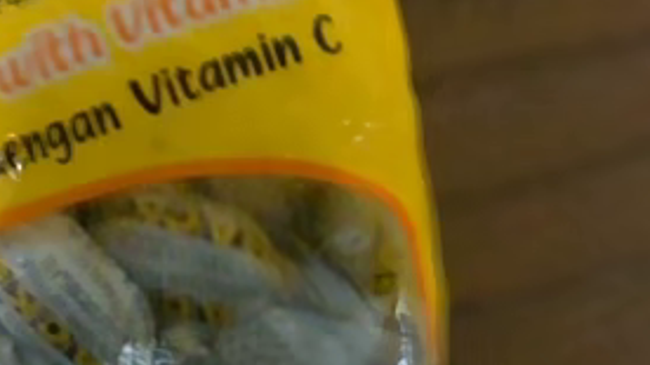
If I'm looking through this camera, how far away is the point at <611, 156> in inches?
4.8 inches
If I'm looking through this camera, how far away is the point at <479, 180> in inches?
4.7 inches
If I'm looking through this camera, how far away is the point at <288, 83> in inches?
3.5 inches
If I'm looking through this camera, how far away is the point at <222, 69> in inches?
3.4 inches
